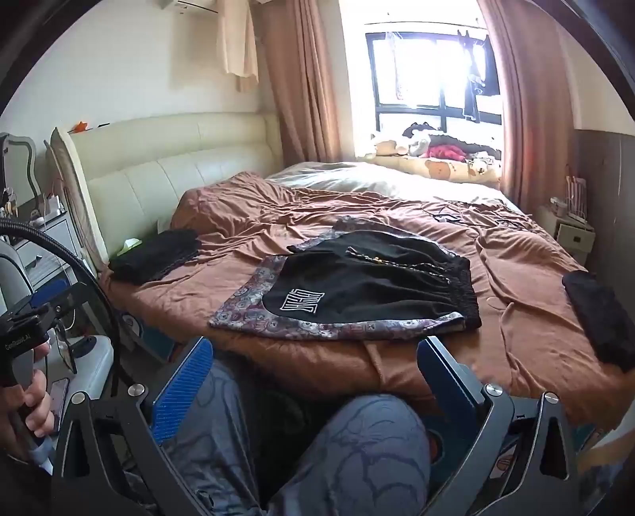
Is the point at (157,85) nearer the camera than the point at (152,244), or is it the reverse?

point at (152,244)

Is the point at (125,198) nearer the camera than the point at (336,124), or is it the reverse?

point at (125,198)

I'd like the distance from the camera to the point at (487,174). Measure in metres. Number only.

1.39

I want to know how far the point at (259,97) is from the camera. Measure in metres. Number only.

1.55

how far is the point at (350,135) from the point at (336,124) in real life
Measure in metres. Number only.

0.12

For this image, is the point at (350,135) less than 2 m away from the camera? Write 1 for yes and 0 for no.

1

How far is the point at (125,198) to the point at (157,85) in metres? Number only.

0.62

